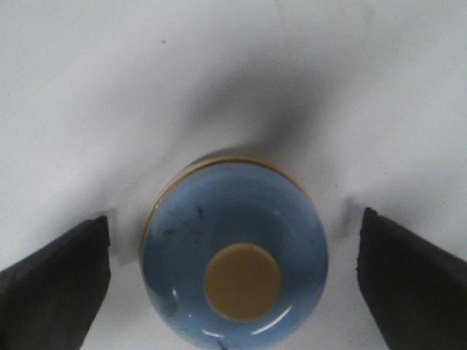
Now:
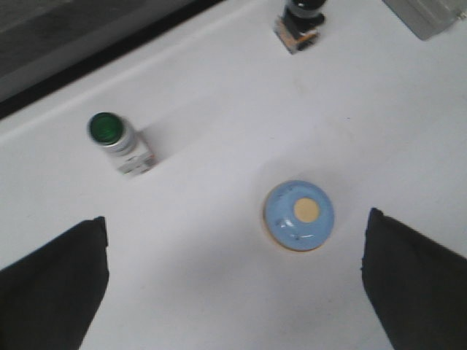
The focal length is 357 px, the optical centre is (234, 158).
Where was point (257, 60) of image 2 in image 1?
out of view
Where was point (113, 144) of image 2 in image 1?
out of view
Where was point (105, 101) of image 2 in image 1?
out of view
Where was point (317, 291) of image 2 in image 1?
out of view
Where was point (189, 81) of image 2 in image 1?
out of view
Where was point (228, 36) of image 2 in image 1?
out of view
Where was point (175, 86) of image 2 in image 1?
out of view
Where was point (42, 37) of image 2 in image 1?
out of view
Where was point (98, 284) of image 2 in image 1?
on the gripper
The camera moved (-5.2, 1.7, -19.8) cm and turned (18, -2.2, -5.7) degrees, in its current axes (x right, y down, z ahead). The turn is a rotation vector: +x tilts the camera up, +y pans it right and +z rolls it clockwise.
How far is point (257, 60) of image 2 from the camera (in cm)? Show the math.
In image 1: out of view, so can't triangulate
Depth: about 36.0 cm
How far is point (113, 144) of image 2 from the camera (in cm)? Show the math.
In image 1: out of view, so can't triangulate
Depth: about 24.9 cm
